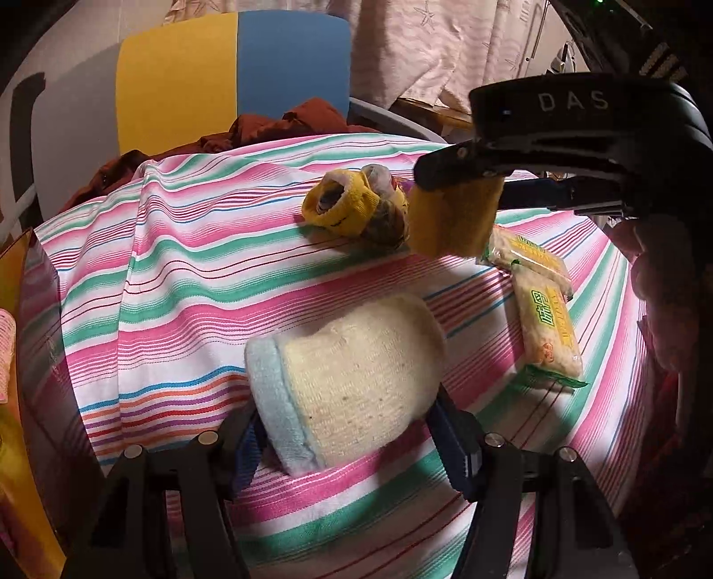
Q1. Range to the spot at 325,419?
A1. 8.1 cm, roughly.

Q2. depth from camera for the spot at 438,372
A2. The spot at 438,372 sits about 9.9 cm away.

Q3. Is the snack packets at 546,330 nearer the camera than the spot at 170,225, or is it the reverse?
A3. The snack packets at 546,330, by the look of it.

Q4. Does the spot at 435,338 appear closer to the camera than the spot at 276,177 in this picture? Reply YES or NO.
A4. YES

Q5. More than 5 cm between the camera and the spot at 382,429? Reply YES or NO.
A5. YES

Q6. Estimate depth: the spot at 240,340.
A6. 12.8 cm.

